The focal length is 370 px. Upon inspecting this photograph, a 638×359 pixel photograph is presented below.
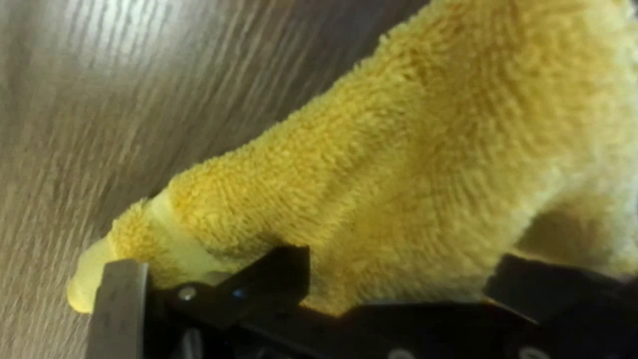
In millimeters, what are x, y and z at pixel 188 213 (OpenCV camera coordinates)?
(-43, 11, 120)

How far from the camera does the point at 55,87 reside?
110mm

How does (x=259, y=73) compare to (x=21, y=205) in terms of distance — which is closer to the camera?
(x=259, y=73)

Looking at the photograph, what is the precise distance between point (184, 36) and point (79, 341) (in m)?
0.149

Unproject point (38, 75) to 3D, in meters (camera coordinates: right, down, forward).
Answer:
(-0.083, -0.031, 0.108)

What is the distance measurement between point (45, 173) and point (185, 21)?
0.073 metres

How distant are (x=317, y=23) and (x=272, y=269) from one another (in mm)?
72

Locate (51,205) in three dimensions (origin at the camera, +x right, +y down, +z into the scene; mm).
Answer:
(-95, 9, 130)

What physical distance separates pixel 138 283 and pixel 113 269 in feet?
0.039

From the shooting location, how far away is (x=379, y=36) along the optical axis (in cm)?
10.4

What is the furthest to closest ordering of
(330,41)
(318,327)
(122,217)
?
(122,217)
(330,41)
(318,327)

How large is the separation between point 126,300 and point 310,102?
0.073 metres

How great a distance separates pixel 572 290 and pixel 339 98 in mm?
79

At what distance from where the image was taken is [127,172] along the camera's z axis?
0.407ft

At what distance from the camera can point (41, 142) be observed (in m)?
0.118

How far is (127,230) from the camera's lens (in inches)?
4.92

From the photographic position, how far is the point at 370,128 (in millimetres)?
103

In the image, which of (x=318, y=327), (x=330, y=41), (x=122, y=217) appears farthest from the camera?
(x=122, y=217)

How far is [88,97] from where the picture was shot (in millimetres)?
111

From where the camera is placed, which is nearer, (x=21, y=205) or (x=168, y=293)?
(x=168, y=293)

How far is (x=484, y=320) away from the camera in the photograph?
0.084 m

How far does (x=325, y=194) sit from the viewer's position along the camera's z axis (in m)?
0.113

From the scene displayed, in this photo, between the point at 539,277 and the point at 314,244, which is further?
the point at 314,244
